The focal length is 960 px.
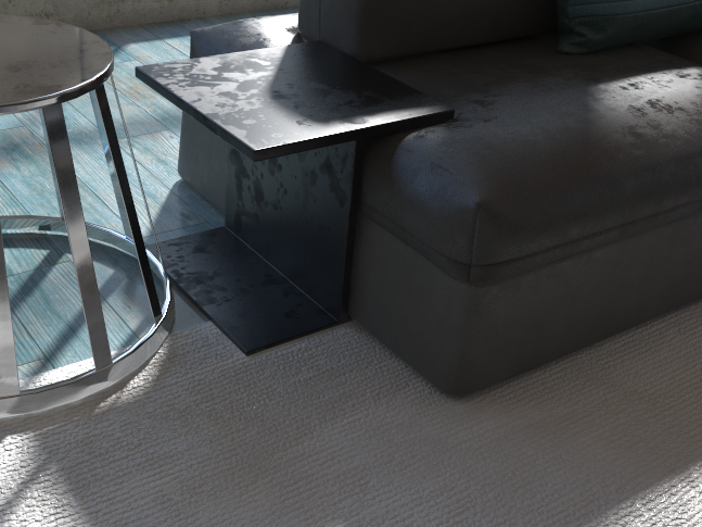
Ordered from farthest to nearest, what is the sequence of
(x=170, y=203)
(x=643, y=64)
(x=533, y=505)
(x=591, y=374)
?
(x=170, y=203)
(x=643, y=64)
(x=591, y=374)
(x=533, y=505)

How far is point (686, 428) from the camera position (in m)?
1.60

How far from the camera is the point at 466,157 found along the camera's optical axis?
155 centimetres

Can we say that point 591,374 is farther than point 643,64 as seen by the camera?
No

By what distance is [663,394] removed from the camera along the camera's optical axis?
5.48 ft

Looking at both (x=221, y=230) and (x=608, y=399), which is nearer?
(x=608, y=399)

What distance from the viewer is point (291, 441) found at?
1.48m

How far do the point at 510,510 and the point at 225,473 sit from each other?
1.37 ft

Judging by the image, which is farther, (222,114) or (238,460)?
(222,114)

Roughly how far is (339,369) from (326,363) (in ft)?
0.09

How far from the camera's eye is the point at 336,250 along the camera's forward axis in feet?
5.63

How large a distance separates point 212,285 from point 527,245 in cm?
63

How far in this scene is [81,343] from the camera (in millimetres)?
1662

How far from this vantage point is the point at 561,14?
2069 millimetres

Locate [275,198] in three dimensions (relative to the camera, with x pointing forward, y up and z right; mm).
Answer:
(1848, 125, -146)

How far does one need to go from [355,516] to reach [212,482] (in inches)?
8.5

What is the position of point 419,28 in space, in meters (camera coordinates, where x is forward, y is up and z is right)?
(1.95, 0.47, 0.14)

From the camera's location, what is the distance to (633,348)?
1789mm

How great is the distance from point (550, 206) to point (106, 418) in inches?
30.6

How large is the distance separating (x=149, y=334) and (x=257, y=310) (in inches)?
8.9

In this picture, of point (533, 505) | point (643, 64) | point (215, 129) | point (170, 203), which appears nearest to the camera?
point (533, 505)

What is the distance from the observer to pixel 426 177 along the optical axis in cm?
154

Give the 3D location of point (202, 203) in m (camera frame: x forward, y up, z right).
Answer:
(2.16, 0.13, -0.33)
